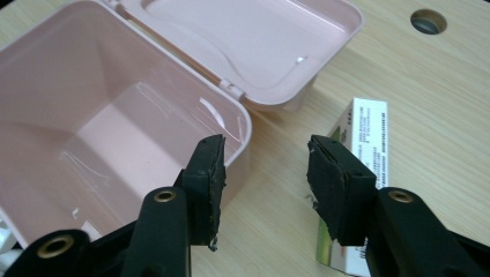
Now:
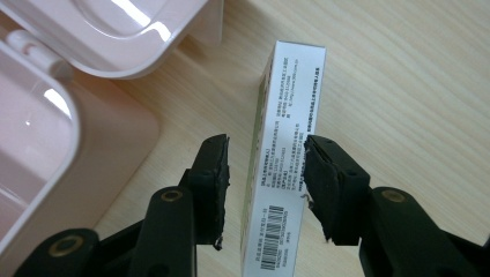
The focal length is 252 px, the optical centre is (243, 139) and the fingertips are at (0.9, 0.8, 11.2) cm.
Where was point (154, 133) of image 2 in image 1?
[247, 172]
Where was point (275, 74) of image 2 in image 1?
[355, 116]
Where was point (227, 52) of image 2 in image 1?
[299, 119]
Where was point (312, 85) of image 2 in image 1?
[381, 123]
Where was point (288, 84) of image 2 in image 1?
[364, 122]
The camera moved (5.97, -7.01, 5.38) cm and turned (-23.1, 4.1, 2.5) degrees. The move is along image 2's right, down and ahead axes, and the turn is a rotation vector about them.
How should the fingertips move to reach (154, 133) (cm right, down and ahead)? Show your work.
In image 1: (247, 172)
Lens distortion: small
Without the rotation = (247, 172) rotated by (23.1, -4.1, -2.5) degrees = (228, 69)
Parallax in x = 228 - 154 = 74 px
Pixels from centre = 228 - 243 = -15 px
Depth = (focal length * move right - pixels from centre * move ahead) / parallax = (252 * 5.97 - (-15) * 5.38) / 74 = (1504.44 - (-80.7)) / 74 = 1585.14 / 74 = 21.4 cm
Right of the camera = (x - centre x) * depth / focal length = (154 - 243) * 21.4 / 252 = -7.6 cm
Down from the camera = (y - centre y) * depth / focal length = (133 - 139) * 21.4 / 252 = -0.5 cm
Offset = (right, down, depth) - fingertips = (-7.6, -0.5, 21.4) - (0.9, 0.8, 11.2) = (-8.5, -1.3, 10.2) cm
Between the fingers? no
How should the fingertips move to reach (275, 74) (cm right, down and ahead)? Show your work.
In image 1: (355, 116)
Lens distortion: small
Without the rotation = (355, 116) rotated by (23.1, -4.1, -2.5) degrees = (343, 0)
Parallax in y = 0 - 74 = -74 px
Pixels from centre = 0 - 139 = -139 px
Depth = (focal length * move down - pixels from centre * move ahead) / parallax = (252 * (-7.01) - (-139) * 5.38) / (-74) = (-1766.52 - (-747.82)) / (-74) = -1018.7 / (-74) = 13.8 cm
Right of the camera = (x - centre x) * depth / focal length = (275 - 243) * 13.8 / 252 = 1.8 cm
Down from the camera = (y - centre y) * depth / focal length = (74 - 139) * 13.8 / 252 = -3.6 cm
Offset = (right, down, depth) - fingertips = (1.8, -3.6, 13.8) - (0.9, 0.8, 11.2) = (0.9, -4.4, 2.6) cm
Between the fingers? no
